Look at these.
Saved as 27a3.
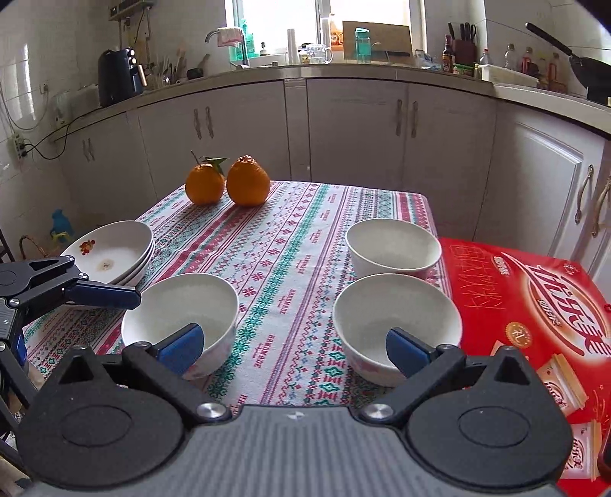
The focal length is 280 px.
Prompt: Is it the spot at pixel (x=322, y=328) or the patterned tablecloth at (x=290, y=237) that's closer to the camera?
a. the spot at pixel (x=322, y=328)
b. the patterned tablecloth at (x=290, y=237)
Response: a

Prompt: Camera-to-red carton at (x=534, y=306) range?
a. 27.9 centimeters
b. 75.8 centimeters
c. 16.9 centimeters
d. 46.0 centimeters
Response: a

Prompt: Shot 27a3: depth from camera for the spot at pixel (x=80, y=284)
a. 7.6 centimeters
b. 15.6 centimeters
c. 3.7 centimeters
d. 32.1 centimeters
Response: b

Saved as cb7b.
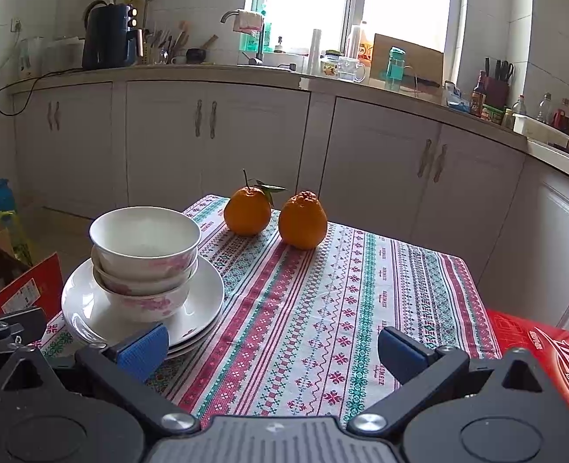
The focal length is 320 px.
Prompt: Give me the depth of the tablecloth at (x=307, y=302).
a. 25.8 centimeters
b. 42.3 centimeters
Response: b

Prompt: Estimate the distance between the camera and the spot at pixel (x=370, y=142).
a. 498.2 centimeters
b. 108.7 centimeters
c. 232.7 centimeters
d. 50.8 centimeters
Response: b

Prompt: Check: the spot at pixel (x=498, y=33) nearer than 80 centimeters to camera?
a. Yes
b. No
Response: b

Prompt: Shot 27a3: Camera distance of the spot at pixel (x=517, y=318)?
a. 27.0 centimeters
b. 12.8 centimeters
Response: a

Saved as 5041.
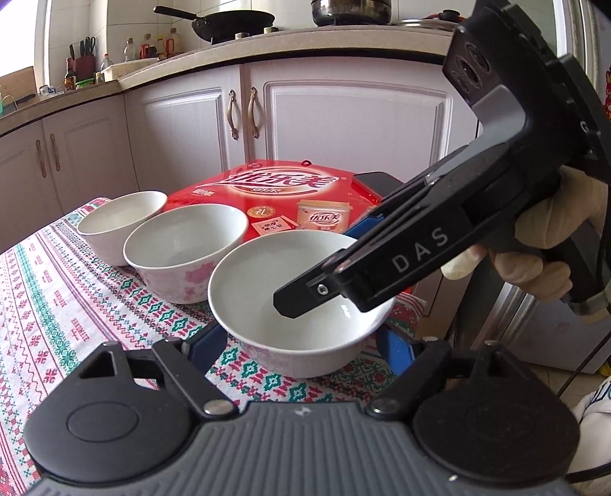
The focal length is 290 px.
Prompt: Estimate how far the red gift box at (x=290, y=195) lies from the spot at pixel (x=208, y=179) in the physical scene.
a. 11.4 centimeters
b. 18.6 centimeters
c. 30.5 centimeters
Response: b

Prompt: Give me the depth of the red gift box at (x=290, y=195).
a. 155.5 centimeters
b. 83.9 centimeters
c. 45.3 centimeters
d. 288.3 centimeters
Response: c

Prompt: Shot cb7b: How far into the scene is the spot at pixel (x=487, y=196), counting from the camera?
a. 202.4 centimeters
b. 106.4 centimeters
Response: b

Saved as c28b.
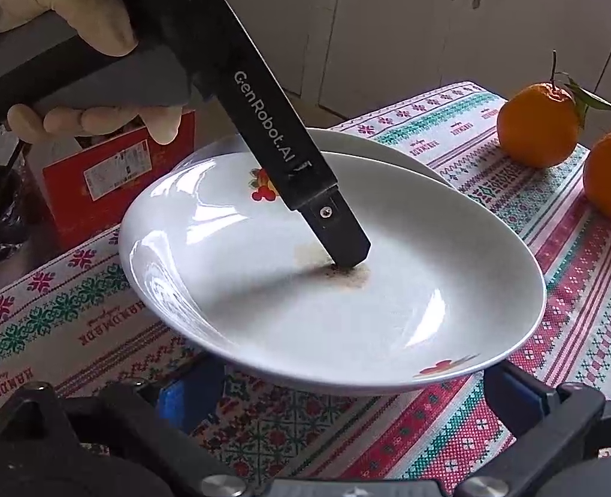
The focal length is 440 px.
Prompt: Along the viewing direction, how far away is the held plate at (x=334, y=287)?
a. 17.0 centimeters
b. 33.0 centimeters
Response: a

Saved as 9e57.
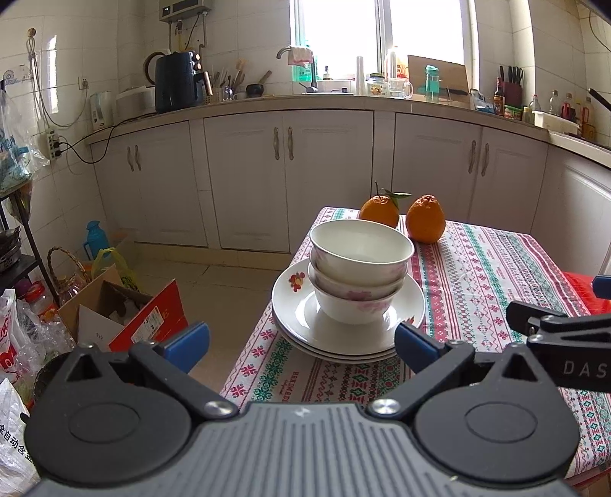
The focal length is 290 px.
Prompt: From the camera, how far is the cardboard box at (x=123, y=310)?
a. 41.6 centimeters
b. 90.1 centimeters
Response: b

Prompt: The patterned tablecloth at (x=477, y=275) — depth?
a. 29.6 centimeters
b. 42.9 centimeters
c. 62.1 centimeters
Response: b

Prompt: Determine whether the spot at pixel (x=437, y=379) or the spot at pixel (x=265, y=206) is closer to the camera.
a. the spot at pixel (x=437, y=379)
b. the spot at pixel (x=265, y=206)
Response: a

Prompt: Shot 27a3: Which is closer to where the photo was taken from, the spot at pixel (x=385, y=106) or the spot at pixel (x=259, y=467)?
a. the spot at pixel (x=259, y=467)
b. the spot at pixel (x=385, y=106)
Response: a

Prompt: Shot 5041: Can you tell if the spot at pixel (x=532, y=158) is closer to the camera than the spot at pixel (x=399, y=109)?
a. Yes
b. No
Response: a

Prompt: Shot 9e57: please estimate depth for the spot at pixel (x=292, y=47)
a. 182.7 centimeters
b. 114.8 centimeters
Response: b

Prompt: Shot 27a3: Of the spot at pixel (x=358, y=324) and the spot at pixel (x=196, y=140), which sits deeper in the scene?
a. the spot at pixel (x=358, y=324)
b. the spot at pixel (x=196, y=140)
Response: b

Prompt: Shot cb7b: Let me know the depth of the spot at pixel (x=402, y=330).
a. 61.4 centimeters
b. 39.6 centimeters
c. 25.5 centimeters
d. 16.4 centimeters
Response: b

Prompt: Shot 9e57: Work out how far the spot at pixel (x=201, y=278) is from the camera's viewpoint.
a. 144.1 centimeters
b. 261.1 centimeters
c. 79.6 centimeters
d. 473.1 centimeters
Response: a

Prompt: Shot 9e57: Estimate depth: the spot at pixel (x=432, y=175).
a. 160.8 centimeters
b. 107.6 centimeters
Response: b

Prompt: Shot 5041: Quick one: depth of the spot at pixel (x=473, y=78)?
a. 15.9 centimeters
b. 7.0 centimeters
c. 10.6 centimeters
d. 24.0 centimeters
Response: c

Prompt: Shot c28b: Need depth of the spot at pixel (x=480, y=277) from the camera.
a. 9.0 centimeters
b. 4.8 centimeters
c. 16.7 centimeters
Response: c

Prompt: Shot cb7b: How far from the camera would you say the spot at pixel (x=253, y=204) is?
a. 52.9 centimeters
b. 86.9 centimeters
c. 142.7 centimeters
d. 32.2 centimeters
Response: a

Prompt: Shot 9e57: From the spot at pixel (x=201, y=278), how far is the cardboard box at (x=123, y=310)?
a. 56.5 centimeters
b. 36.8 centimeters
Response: a

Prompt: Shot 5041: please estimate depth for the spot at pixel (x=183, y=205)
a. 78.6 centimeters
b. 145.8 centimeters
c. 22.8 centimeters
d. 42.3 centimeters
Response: d

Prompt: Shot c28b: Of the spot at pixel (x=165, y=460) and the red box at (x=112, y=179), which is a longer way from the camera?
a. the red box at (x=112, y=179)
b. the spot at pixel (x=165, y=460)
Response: a

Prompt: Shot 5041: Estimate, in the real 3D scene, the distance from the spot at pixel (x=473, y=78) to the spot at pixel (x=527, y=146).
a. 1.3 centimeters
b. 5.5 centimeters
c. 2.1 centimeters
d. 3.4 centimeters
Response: b

